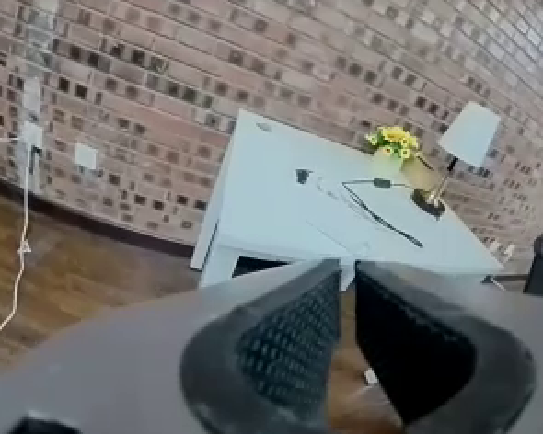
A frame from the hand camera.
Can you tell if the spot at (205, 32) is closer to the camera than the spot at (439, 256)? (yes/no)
no
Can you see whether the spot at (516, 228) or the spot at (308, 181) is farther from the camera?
the spot at (516, 228)
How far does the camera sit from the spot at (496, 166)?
1.178 meters
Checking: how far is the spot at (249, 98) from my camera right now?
0.902 meters
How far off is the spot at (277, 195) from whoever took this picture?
0.603 meters
